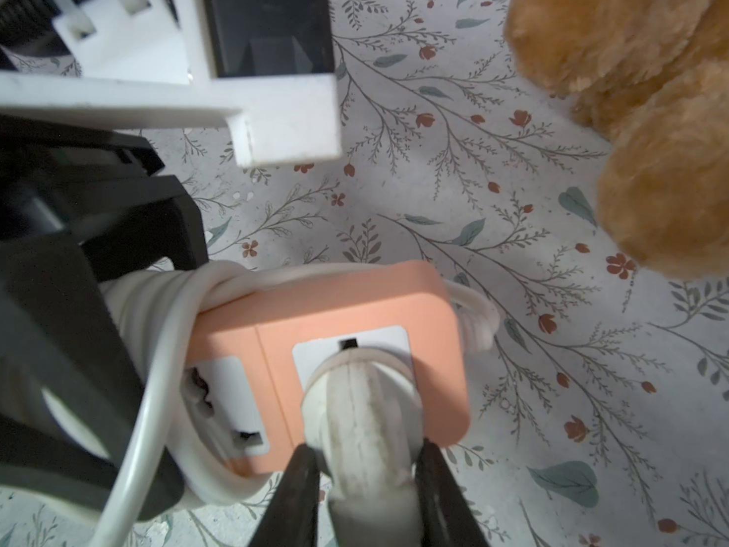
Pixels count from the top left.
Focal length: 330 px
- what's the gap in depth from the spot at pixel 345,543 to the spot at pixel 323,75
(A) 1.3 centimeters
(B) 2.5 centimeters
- B
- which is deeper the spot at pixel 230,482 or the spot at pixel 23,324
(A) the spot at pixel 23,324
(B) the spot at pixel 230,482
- B
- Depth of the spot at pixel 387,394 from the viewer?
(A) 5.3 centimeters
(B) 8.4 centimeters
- B
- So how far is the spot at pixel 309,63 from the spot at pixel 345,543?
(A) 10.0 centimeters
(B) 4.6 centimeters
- A
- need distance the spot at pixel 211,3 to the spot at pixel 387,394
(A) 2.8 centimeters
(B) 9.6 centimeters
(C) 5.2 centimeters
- B
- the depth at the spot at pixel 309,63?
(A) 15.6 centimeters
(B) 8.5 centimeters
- B
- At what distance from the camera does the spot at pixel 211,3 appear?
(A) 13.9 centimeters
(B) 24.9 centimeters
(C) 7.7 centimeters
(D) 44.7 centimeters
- C
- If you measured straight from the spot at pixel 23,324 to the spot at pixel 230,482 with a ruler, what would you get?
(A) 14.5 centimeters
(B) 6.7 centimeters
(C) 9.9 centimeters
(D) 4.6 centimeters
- B
